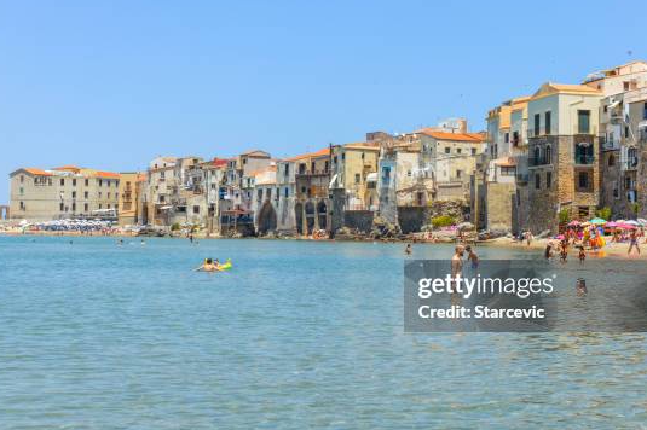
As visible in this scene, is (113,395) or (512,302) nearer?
(113,395)

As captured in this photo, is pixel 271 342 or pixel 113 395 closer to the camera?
pixel 113 395

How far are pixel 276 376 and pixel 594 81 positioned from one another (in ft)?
222

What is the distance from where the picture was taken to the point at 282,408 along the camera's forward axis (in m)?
12.4

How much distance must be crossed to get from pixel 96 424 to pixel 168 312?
15396mm

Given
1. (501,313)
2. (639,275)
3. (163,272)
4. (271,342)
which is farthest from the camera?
(163,272)

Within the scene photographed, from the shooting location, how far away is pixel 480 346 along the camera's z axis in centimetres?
1816

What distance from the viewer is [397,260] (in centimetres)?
6137

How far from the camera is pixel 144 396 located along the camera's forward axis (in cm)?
1314

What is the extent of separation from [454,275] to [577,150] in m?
46.9

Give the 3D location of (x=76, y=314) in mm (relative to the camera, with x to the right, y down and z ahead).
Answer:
(-6947, 2810, 25721)

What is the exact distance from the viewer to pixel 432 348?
58.5ft

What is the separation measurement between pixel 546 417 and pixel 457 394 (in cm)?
173

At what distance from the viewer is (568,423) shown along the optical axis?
11.5 metres

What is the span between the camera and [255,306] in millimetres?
28569

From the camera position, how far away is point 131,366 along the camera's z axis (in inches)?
629

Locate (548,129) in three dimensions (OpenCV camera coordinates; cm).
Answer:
(1763, -668, 7098)

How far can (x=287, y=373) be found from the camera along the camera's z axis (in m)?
15.2

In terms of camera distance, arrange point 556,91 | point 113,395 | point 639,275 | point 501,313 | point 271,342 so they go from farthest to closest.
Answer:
point 556,91 > point 639,275 > point 501,313 > point 271,342 > point 113,395

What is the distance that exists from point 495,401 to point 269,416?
324 cm

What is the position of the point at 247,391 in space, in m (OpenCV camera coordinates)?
(-1.13, 2.63, 13.50)

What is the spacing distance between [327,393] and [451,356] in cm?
407

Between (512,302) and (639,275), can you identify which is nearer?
(512,302)
